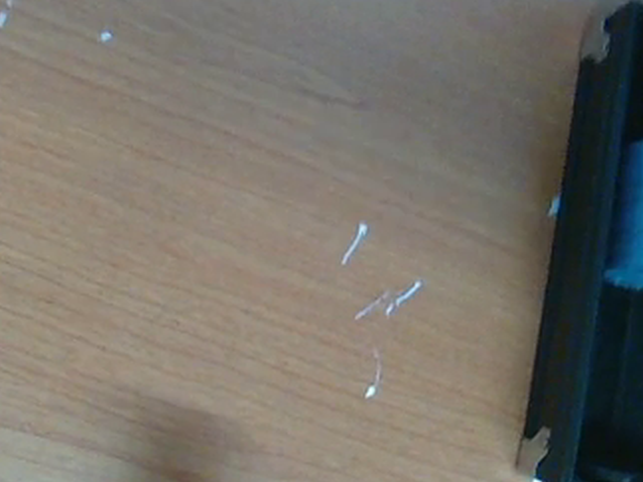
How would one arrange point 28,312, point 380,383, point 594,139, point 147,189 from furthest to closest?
1. point 594,139
2. point 380,383
3. point 147,189
4. point 28,312

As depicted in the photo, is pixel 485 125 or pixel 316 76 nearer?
pixel 316 76

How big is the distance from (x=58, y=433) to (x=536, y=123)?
0.24m

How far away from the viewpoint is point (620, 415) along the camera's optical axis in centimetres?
33.9

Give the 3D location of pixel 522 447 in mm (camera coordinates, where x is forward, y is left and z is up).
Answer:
(330, -82, -85)

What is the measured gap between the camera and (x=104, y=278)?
28.6cm

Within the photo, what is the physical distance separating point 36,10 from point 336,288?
0.16 metres

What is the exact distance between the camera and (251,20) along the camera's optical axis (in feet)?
1.05

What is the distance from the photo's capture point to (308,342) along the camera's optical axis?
1.015 ft

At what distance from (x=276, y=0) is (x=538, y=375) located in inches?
7.48

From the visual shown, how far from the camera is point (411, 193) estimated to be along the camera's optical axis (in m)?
0.33

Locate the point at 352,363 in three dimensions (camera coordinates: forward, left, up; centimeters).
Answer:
(31.4, -1.2, -4.9)

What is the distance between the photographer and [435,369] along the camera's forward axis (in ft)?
1.07

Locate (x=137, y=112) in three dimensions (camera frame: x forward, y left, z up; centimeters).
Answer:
(30.0, 7.2, 5.1)

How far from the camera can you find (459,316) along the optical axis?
33.3cm

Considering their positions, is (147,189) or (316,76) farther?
(316,76)

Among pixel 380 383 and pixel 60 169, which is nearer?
pixel 60 169

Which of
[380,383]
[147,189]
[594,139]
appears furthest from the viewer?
[594,139]

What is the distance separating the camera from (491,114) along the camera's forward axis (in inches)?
13.85

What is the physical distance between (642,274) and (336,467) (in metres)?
0.14

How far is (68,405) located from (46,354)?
2.1cm

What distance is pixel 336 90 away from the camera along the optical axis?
329 mm

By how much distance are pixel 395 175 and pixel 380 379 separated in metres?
0.09
